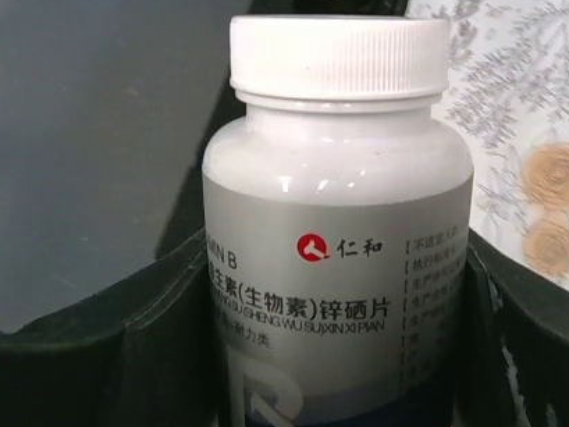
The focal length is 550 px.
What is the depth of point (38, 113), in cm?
48.9
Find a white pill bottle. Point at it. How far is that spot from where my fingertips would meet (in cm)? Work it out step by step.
Where the fingertips would meet: at (339, 223), depth ≈ 14.9 cm
White pill bottle: at (337, 273), depth ≈ 8.3 cm
Forward = object depth - fingertip depth = 8.3 - 14.9 = -6.6 cm
Right of the fingertips ≈ 0.0 cm
Down from the fingertips ≈ -0.1 cm
Straight-line distance = √(forward² + right² + down²) = √((-6.6)² + 0.0² + (-0.1)²) = 6.6 cm
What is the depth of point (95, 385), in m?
0.06
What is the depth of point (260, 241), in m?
0.09
